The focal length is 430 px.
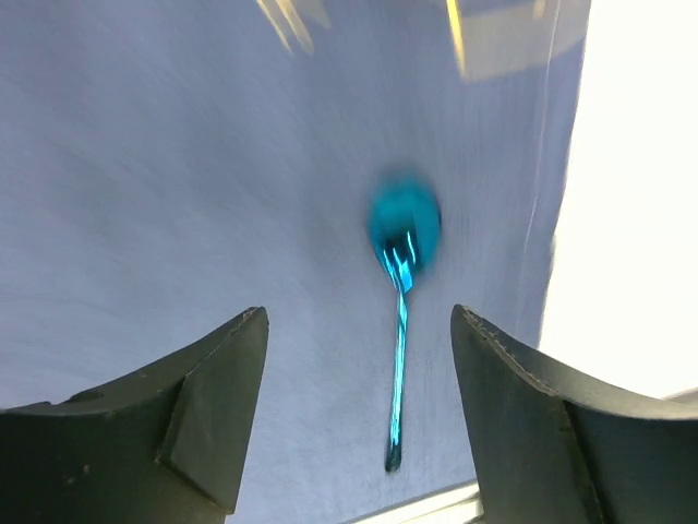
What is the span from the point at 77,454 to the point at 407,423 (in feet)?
0.803

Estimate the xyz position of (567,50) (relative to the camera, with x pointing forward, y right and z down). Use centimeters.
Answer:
(20.8, 10.5, -10.4)

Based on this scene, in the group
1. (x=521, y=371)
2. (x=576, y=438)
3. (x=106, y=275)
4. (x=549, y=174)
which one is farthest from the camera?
(x=549, y=174)

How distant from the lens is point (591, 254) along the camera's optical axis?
0.267 meters

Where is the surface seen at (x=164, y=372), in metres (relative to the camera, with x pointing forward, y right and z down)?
(0.089, -0.040, 0.023)

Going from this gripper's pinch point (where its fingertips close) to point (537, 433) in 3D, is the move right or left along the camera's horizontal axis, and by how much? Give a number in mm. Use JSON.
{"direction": "right", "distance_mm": 32}

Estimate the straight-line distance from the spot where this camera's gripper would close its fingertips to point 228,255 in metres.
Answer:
0.081

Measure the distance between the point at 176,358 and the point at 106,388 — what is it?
18mm

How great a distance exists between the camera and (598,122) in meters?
0.231

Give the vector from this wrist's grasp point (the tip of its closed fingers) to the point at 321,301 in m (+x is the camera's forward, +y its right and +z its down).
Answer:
(0.072, -0.018, 0.001)

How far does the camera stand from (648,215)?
26.8 centimetres

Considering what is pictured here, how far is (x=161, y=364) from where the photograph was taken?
9.5 cm

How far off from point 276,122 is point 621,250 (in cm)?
23.1

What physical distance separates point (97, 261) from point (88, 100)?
6.6 centimetres

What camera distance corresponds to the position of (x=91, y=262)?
0.183 metres

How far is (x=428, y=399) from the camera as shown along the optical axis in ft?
0.887

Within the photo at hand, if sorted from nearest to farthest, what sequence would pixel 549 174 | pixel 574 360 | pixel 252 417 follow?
pixel 252 417 < pixel 549 174 < pixel 574 360

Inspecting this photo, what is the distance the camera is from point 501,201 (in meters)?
0.228

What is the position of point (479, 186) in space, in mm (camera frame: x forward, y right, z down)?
(221, 65, -40)

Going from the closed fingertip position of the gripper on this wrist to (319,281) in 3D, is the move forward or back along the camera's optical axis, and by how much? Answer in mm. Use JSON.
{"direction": "forward", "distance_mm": 68}

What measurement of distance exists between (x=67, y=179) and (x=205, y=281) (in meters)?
0.069

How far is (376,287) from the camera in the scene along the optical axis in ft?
0.747

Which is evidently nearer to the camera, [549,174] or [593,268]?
[549,174]

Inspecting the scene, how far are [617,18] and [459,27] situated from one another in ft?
0.291

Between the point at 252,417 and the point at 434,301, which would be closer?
the point at 252,417

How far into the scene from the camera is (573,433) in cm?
6.4
